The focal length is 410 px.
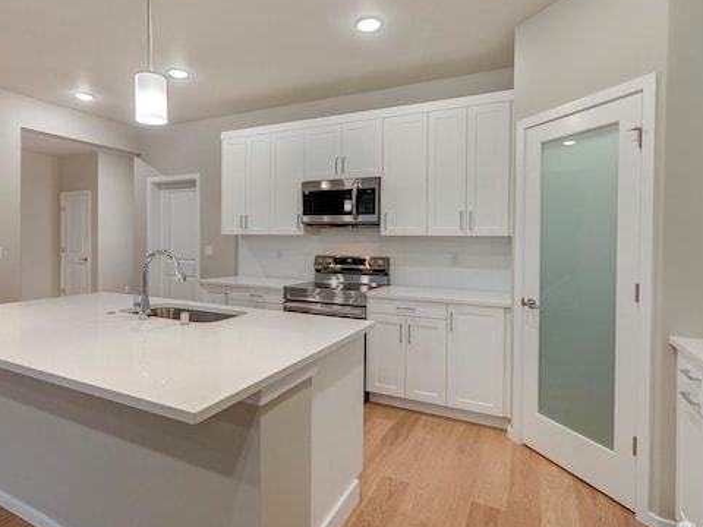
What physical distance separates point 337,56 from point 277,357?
2.61m

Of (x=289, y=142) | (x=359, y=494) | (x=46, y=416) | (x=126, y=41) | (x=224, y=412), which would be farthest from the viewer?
(x=289, y=142)

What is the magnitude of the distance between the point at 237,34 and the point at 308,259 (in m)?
2.24

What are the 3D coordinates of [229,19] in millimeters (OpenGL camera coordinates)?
(-820, 1623, -2562)

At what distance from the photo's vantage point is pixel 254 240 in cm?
459

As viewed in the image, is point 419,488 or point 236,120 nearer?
point 419,488

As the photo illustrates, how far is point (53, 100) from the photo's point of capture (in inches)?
155

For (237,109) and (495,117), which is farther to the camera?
(237,109)

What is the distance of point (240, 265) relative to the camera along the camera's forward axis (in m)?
4.68

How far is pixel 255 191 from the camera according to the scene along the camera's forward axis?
416cm

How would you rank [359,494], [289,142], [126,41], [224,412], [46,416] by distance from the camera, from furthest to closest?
1. [289,142]
2. [126,41]
3. [359,494]
4. [46,416]
5. [224,412]

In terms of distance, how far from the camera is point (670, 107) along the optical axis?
195 cm

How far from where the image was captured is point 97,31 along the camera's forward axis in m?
2.63

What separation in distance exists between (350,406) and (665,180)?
1798 millimetres

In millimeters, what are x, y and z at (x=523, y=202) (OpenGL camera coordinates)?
(1110, 405, -2762)

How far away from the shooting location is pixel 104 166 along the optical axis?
6.02m

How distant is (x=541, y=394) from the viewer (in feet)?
8.95

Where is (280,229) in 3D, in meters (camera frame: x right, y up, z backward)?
(-0.74, 0.36, -4.07)

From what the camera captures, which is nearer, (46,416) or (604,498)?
(46,416)

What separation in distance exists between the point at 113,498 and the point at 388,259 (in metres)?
2.80

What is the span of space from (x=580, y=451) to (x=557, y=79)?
215 cm

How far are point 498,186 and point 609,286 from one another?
114 centimetres

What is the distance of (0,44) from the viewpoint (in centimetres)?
272
